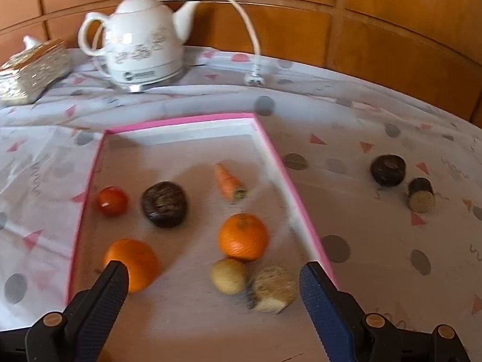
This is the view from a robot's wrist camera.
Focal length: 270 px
The breadth of the dark fruit near x=165, y=206 is about 1.6 inches.
From the viewpoint of this photo, the dark fruit near x=165, y=206 is 9.1 inches away.
